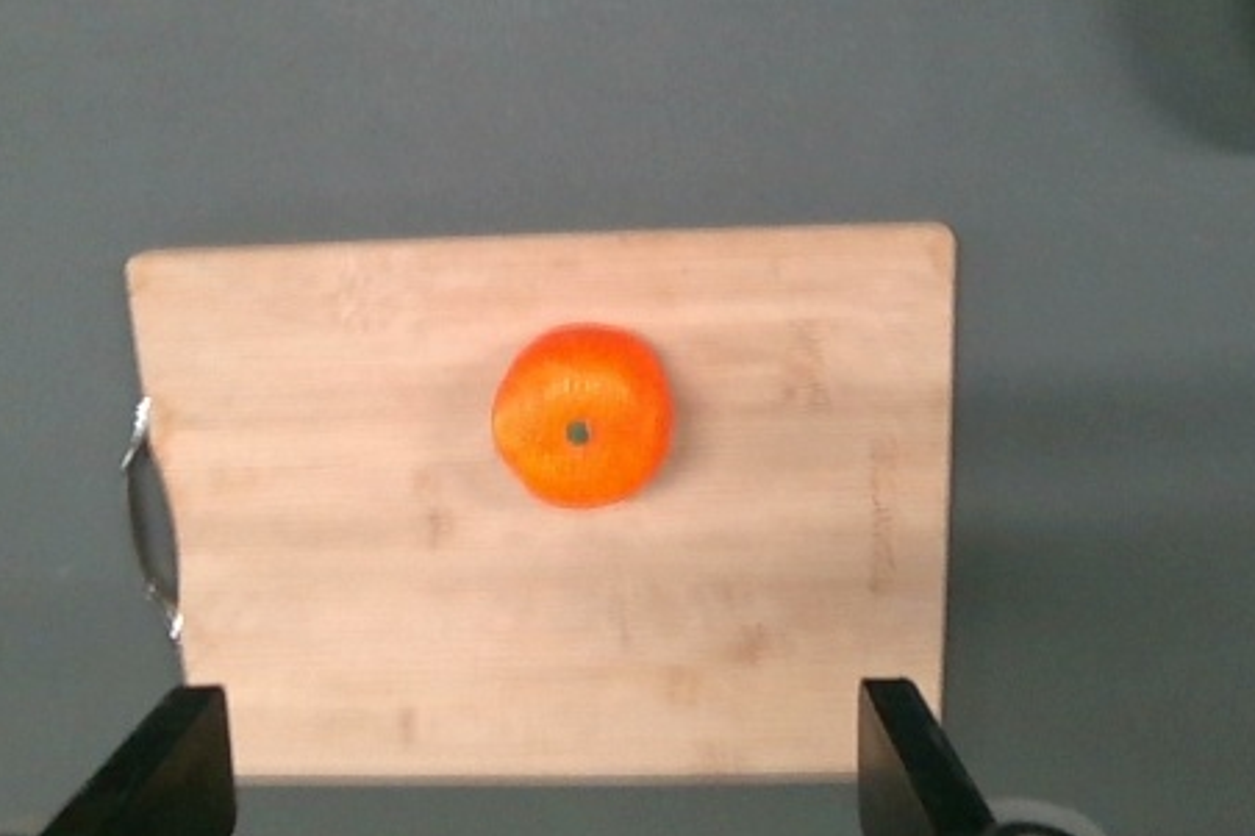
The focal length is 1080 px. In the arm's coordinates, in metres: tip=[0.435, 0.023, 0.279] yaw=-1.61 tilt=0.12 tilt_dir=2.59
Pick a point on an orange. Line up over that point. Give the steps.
Orange: pixel (581, 415)
Going straight down, the gripper lands at: (624, 400)
Offset right in the picture: about -0.015 m
Offset up in the picture: about -0.005 m
Picture right, in the arm's axes = (cos(yaw), sin(yaw)) = (cos(-1.61), sin(-1.61)) = (-0.039, -0.999)
Picture up, in the arm's axes = (-sin(yaw), cos(yaw)) = (0.999, -0.039)
Move = offset right * picture right + offset up * picture up = -0.015 * (-0.039, -0.999) + (-0.005) * (0.999, -0.039) = (-0.004, 0.015) m
Target = tip + move = (0.435, 0.023) + (-0.004, 0.015) = (0.431, 0.038) m
Distance to move = sqrt((-0.004)^2 + 0.015^2) = 0.016 m
Lined up to begin with (within 0.02 m)? 0.016 < 0.02, so yes
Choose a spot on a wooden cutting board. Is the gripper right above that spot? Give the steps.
Wooden cutting board: pixel (395, 612)
Going straight down, the gripper lands at: (624, 400)
Offset right in the picture: about -0.105 m
Offset up in the picture: about -0.109 m
Picture right, in the arm's axes = (cos(yaw), sin(yaw)) = (cos(-1.61), sin(-1.61)) = (-0.039, -0.999)
Picture up, in the arm's axes = (-sin(yaw), cos(yaw)) = (0.999, -0.039)
Move = offset right * picture right + offset up * picture up = -0.105 * (-0.039, -0.999) + (-0.109) * (0.999, -0.039) = (-0.105, 0.109) m
Target = tip + move = (0.435, 0.023) + (-0.105, 0.109) = (0.330, 0.132) m
Distance to move = sqrt((-0.105)^2 + 0.109^2) = 0.151 m
Lined up (within 0.02 m)? 0.151 >= 0.02, so no
